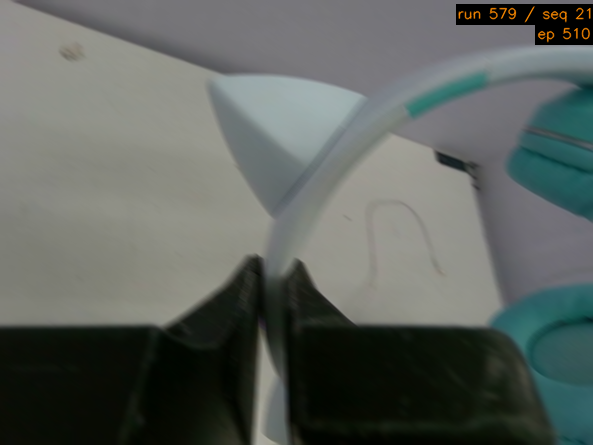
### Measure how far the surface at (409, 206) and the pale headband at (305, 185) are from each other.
0.64 m

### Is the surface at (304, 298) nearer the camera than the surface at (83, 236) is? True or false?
true

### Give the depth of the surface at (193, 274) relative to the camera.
0.46 m

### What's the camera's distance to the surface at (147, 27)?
0.52 m

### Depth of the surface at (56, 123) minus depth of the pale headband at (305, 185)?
0.33 m

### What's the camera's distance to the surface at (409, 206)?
0.71 m

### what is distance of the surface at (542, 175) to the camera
0.12 m

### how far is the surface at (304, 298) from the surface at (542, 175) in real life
0.09 m

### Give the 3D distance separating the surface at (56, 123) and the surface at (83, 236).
0.15 m

